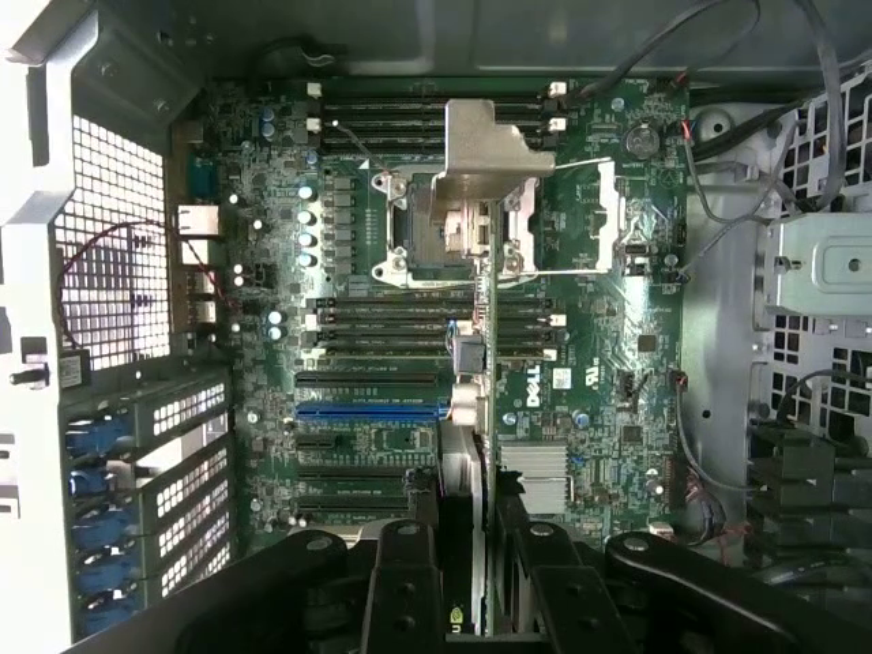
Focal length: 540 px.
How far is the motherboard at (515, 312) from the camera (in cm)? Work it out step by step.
True size ≈ 28.5 cm
Opposite edges: (228, 316), (680, 310)
Apparent size = sqrt((680 - 228)^2 + (316 - 310)^2) = 452 px
Depth = focal length * true size / apparent size = 540 * 28.5 / 452 = 34.0 cm
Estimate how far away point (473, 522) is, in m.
0.131
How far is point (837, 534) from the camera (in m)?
0.269
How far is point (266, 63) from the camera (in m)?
0.311
